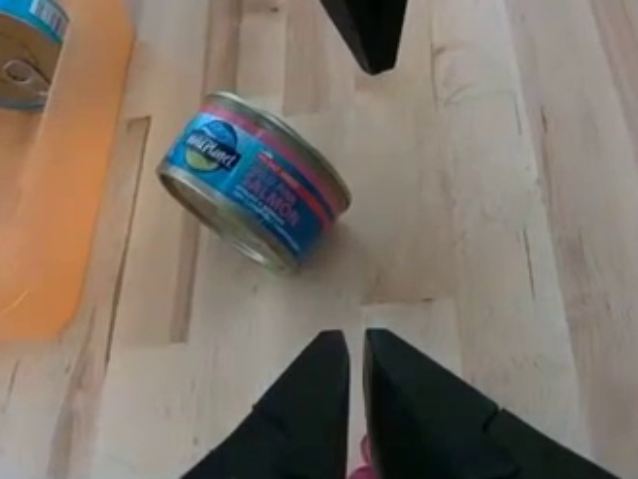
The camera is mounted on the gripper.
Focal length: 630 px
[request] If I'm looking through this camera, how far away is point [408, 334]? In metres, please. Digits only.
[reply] 0.287
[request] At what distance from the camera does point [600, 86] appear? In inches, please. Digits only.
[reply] 12.8
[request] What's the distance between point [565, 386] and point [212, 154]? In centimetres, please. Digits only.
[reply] 17.4
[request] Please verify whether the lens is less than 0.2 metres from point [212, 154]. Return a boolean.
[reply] false
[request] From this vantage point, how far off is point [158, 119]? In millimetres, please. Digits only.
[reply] 393
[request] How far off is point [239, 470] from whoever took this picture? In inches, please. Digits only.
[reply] 2.4
